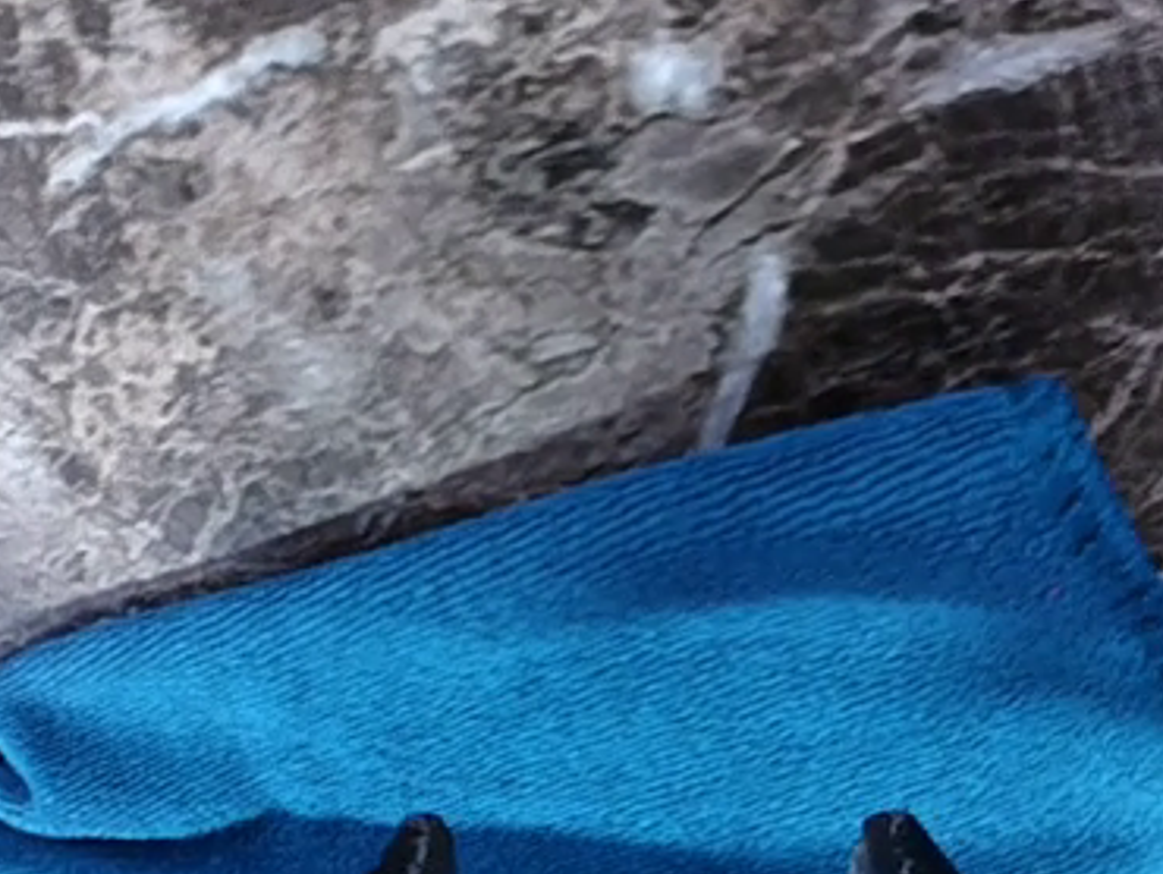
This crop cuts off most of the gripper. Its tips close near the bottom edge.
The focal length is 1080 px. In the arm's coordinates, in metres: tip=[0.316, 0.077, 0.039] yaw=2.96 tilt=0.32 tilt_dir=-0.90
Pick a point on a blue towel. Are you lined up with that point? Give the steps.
Blue towel: pixel (658, 680)
Spot straight below the gripper: (707, 732)
Gap right in the picture ≈ -0.006 m
Gap up in the picture ≈ 0.006 m
Picture right, in the arm's axes = (cos(yaw), sin(yaw)) = (cos(2.96), sin(2.96)) = (-0.984, 0.181)
Picture up, in the arm's axes = (-sin(yaw), cos(yaw)) = (-0.181, -0.984)
Move = gap right × picture right + gap up × picture up = -0.006 × (-0.984, 0.181) + 0.006 × (-0.181, -0.984) = (0.005, -0.007) m
New position = tip + move = (0.316, 0.077) + (0.005, -0.007) = (0.321, 0.070) m
Length of the move = √(0.005² + (-0.007)²) = 0.009 m
Lined up (within 0.02 m)? 0.009 < 0.02, so yes
